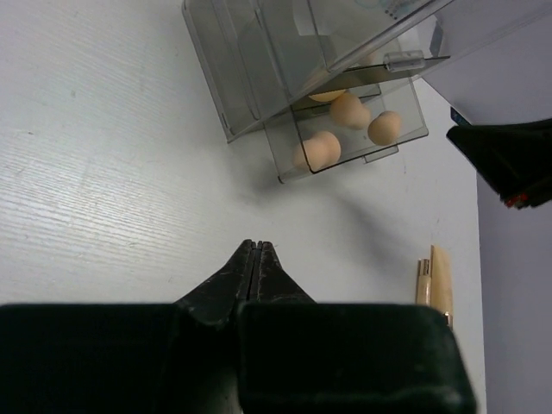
**Question:** At what distance from the camera does the spot at x=487, y=367 appear? (in centimeters) Digits only.
**Answer:** 68.1

**Question:** Tell me the distance between the camera and the spot at x=285, y=292. (in centimeters) Digits only.
**Answer:** 8.8

**Question:** Between the spot at x=64, y=383 and the spot at x=169, y=70, what's closest to the camera?
**Answer:** spot at x=64, y=383

**Question:** By how much does the camera's distance to the spot at x=504, y=323 exceed its distance to the spot at x=21, y=166? (in centimeters) Digits only.
**Answer:** 41.6

**Question:** Depth to the spot at x=122, y=252, please. (in centimeters) Digits only.
**Answer:** 30.4

